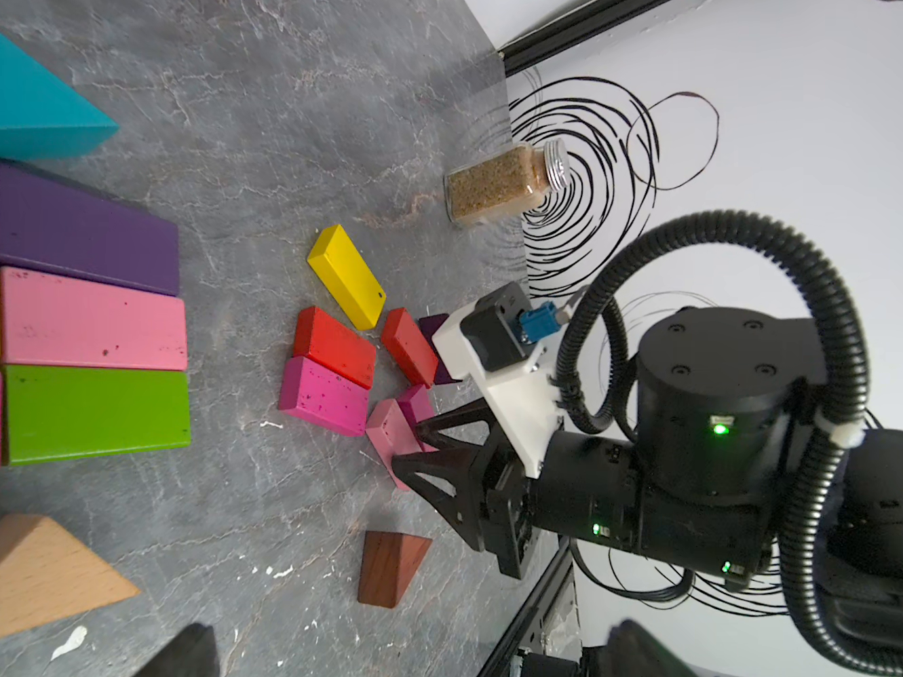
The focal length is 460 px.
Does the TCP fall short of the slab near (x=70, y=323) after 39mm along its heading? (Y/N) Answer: Y.
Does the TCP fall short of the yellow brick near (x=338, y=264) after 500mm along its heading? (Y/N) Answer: N.
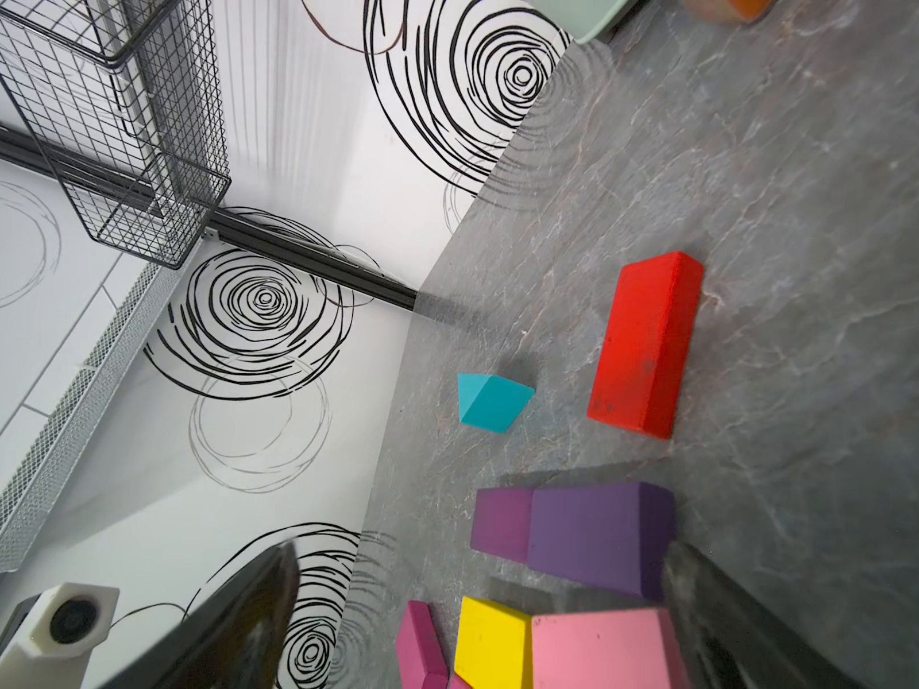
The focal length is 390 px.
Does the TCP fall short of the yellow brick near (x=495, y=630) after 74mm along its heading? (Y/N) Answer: N.
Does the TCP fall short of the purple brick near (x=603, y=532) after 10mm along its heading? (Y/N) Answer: Y.
